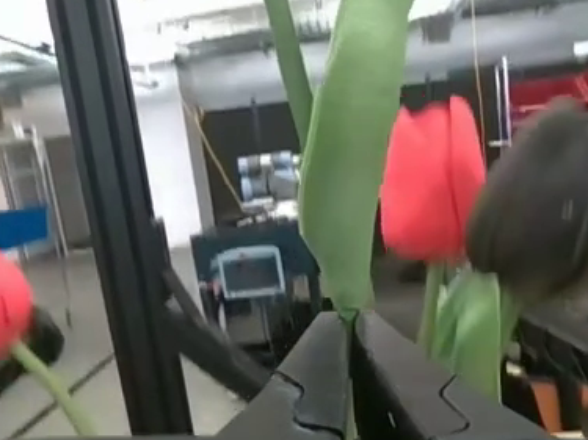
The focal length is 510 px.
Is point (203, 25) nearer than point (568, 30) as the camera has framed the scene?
No

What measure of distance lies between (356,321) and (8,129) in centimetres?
432.3

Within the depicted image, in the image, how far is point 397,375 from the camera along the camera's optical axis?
0.073 m

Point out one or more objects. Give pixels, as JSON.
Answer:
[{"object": "broad leaf", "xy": [362, 116]}, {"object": "thin green stem", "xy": [342, 295]}]

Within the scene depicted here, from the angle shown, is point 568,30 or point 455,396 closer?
point 455,396

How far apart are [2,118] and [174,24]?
1.539 metres

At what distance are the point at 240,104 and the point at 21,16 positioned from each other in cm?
170.1

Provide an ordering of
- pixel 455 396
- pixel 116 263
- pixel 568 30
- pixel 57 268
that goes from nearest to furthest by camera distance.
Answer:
pixel 455 396 < pixel 116 263 < pixel 568 30 < pixel 57 268

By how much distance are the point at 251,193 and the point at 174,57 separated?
2.474 metres

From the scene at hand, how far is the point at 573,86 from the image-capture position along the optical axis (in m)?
3.684

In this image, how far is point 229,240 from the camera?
2.362 meters

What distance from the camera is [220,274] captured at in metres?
2.328

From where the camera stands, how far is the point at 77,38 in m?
0.327

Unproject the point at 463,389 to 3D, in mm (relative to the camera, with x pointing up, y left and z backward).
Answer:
(-24, -24, -69)

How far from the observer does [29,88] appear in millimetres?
3859

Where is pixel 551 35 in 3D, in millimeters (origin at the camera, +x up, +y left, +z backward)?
(1384, -1926, -3778)

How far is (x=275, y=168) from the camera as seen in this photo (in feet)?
7.874

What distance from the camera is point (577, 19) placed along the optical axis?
3746 mm
